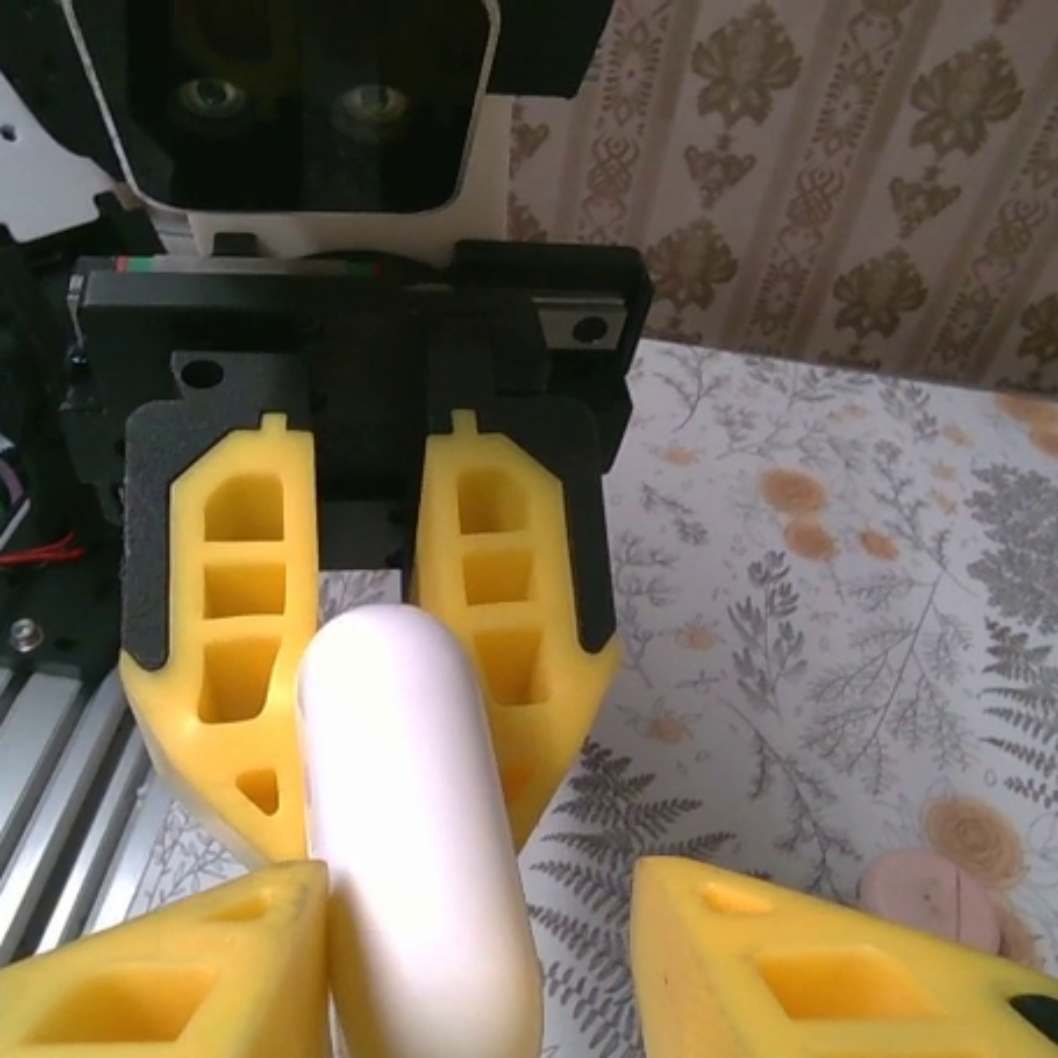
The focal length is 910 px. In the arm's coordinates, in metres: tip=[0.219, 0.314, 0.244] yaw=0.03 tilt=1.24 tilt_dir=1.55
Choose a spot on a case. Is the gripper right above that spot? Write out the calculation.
Case: pixel (415, 863)
Going straight down, the gripper lands at: (490, 903)
Gap right in the picture ≈ -0.008 m
Gap up in the picture ≈ 0.000 m
Picture right, in the arm's axes = (cos(yaw), sin(yaw)) = (cos(0.03), sin(0.03)) = (1.000, 0.030)
Picture up, in the arm's axes = (-sin(yaw), cos(yaw)) = (-0.030, 1.000)
Move = gap right · picture right + gap up · picture up = -0.008 · (1.000, 0.030) + 0.000 · (-0.030, 1.000) = (-0.008, 0.000) m
Goal = tip + move = (0.219, 0.314) + (-0.008, 0.000) = (0.211, 0.314) m
Distance to move = √((-0.008)² + 0.000²) = 0.008 m
Lined up (within 0.02 m)? 0.008 < 0.02, so yes
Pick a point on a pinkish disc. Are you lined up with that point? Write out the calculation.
Pinkish disc: pixel (938, 894)
Going straight down, the gripper lands at: (490, 903)
Gap right in the picture ≈ 0.194 m
Gap up in the picture ≈ 0.103 m
Picture right, in the arm's axes = (cos(yaw), sin(yaw)) = (cos(0.03), sin(0.03)) = (1.000, 0.030)
Picture up, in the arm's axes = (-sin(yaw), cos(yaw)) = (-0.030, 1.000)
Move = gap right · picture right + gap up · picture up = 0.194 · (1.000, 0.030) + 0.103 · (-0.030, 1.000) = (0.191, 0.109) m
Goal = tip + move = (0.219, 0.314) + (0.191, 0.109) = (0.410, 0.423) m
Distance to move = √(0.191² + 0.109²) = 0.220 m
Lined up (within 0.02 m)? 0.220 ≥ 0.02, so no
